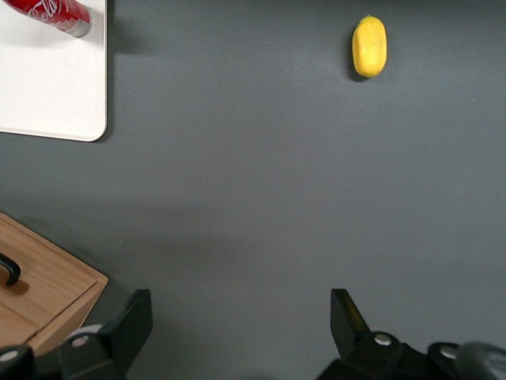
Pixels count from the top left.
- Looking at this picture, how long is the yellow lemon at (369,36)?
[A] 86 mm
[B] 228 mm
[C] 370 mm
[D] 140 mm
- A
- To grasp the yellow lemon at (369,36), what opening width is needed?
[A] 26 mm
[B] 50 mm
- B
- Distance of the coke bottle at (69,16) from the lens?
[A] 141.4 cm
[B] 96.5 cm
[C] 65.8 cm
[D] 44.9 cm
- D
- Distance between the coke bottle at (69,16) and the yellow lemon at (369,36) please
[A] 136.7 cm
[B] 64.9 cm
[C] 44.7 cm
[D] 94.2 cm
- C
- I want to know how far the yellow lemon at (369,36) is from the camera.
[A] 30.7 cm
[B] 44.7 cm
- B
